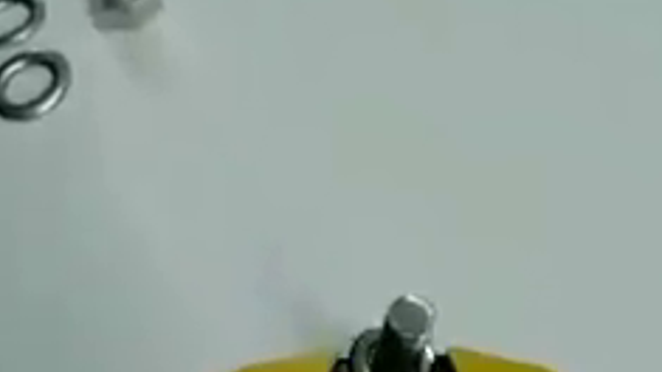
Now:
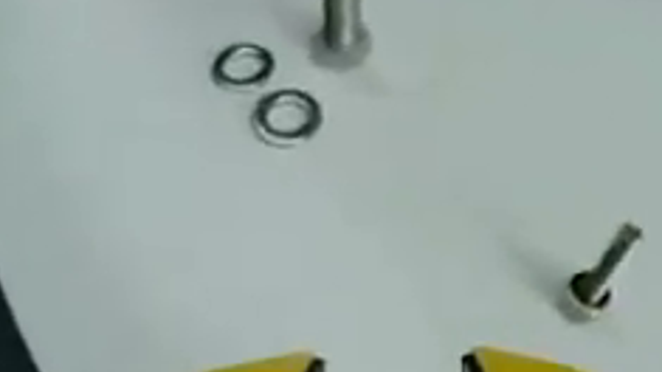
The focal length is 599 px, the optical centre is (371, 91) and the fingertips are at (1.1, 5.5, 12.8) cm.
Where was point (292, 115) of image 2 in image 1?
[30, 84]
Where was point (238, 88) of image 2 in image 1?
out of view
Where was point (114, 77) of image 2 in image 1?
out of view
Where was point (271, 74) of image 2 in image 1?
[34, 32]
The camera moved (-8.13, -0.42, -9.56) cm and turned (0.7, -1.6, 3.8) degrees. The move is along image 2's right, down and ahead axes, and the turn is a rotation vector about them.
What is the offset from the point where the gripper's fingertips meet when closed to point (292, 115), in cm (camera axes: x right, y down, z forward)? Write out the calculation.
Same point in image 1: (30, 84)
Lens distortion: too large to triangulate
Estimated depth ≈ 30.7 cm
Right of the camera = (x − centre x) × depth / focal length = (292 − 371) × 30.7 / 599 = -4.0 cm
Down from the camera = (y − centre y) × depth / focal length = (115 − 91) × 30.7 / 599 = 1.2 cm
Offset = (right, down, depth) − fingertips = (-4.0, 1.2, 30.7) − (1.1, 5.5, 12.8) = (-5.1, -4.3, 17.9) cm
Between the fingers? no
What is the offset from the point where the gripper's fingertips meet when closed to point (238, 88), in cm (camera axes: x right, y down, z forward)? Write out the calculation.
Same point in image 1: out of view, so can't triangulate
Estimated depth ≈ 32.0 cm
Right of the camera = (x − centre x) × depth / focal length = (238 − 371) × 32.0 / 599 = -7.1 cm
Down from the camera = (y − centre y) × depth / focal length = (88 − 91) × 32.0 / 599 = -0.2 cm
Offset = (right, down, depth) − fingertips = (-7.1, -0.2, 32.0) − (1.1, 5.5, 12.8) = (-8.2, -5.7, 19.2) cm
Between the fingers? no
